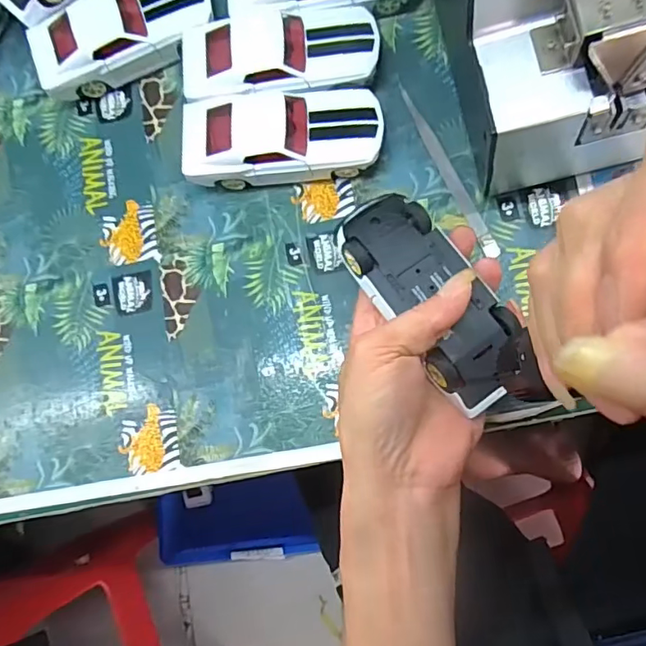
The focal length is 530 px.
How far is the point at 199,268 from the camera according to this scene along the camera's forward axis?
0.38m

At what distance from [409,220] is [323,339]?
0.10 m

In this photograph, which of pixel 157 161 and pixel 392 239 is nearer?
pixel 392 239

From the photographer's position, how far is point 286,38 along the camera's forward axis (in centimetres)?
35.5

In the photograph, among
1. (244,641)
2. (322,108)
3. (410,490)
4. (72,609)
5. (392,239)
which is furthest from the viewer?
(72,609)

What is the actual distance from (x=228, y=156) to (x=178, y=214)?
63mm

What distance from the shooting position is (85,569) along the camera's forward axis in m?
0.90

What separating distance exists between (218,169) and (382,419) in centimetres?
20.1

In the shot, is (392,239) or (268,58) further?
(268,58)

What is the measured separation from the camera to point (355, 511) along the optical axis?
0.26 meters

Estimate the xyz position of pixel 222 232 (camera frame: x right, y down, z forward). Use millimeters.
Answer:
(-67, -60, 374)

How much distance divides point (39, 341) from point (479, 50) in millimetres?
336

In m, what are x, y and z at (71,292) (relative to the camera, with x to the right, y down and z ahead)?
(-0.173, -0.020, 0.394)

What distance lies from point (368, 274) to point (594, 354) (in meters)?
0.20

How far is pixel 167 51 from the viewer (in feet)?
1.28

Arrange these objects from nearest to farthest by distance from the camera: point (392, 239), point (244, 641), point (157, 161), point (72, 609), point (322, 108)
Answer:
point (392, 239) < point (322, 108) < point (157, 161) < point (244, 641) < point (72, 609)

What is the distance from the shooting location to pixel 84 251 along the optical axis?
39.5cm

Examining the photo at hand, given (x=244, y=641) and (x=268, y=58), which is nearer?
(x=268, y=58)

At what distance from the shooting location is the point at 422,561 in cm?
25.7

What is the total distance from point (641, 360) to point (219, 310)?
301 millimetres

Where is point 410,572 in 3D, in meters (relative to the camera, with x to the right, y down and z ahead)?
(0.044, 0.125, 0.257)

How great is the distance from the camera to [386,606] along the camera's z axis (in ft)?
0.85

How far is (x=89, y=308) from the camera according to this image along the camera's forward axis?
38.8 cm
